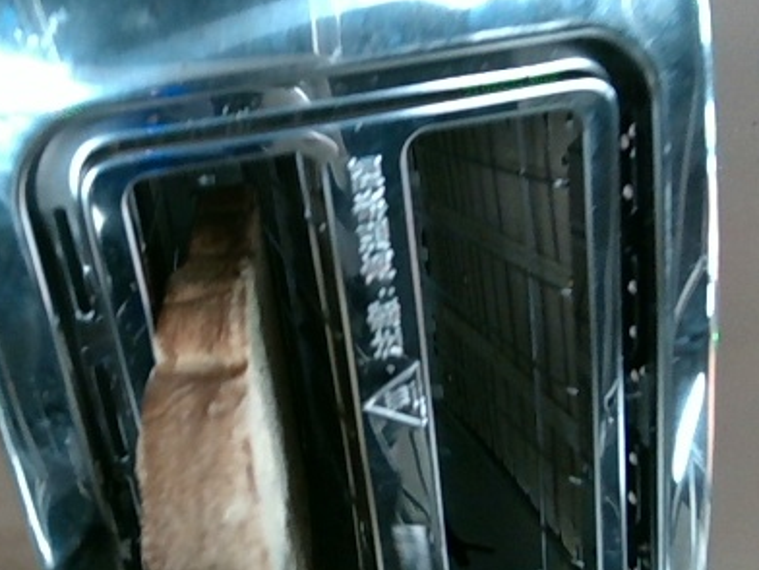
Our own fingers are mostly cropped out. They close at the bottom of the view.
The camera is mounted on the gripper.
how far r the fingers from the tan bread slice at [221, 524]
2.4 inches
